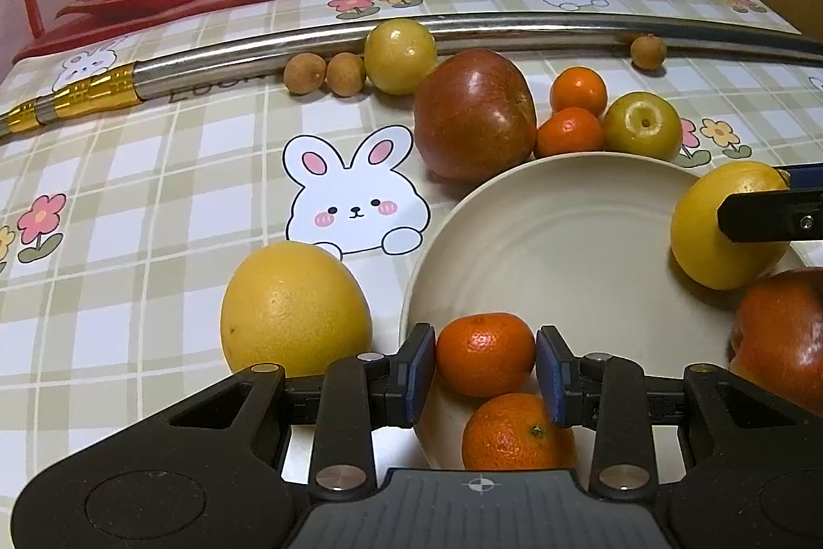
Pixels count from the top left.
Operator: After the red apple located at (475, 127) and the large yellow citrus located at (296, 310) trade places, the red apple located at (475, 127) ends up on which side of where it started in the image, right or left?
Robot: left
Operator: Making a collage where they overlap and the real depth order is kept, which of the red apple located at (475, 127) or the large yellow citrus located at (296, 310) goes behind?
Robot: the red apple
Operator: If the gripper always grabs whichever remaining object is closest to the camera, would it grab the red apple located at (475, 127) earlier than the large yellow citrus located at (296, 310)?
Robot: no
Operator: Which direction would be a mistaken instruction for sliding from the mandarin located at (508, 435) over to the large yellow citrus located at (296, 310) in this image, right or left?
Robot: right
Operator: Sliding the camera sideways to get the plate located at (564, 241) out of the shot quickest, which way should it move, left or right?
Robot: left
